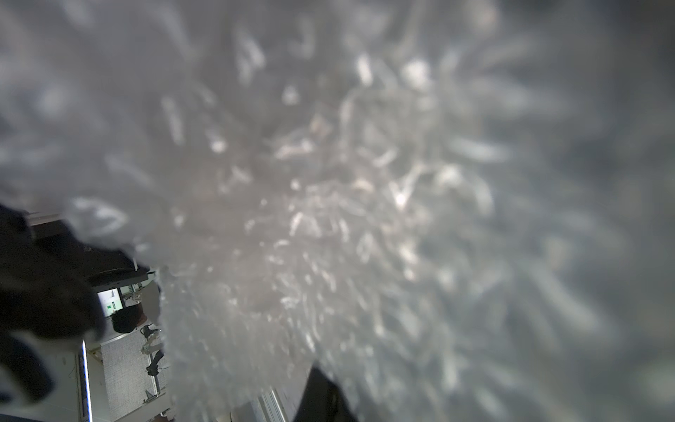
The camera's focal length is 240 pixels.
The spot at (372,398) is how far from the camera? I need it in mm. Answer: 70
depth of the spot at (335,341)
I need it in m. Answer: 0.090
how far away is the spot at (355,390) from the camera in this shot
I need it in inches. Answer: 2.6
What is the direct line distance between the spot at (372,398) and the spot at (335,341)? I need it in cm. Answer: 2.3
